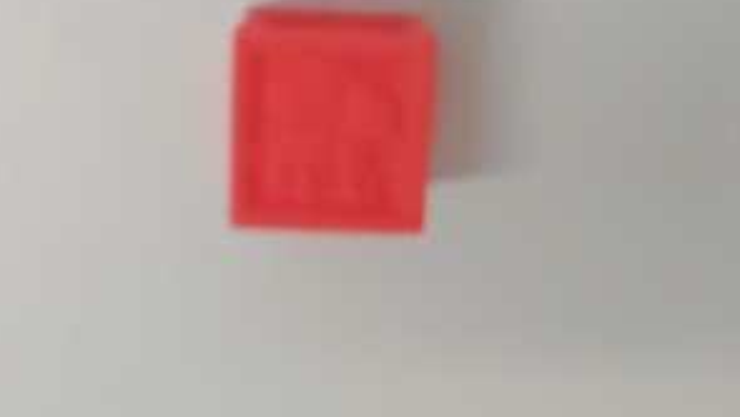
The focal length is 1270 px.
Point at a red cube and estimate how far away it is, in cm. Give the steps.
Pixel: (332, 86)
Opposite edges: (234, 116), (430, 126)
Apparent span = √((430 − 234)² + (126 − 116)²) = 196 px
Physical span ≈ 5.3 cm
Distance from the camera = focal length × physical span ÷ apparent span = 1270 × 5.3 ÷ 196 = 34.3 cm
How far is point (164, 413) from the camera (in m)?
0.42
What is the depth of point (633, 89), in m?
0.39
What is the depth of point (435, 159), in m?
0.40
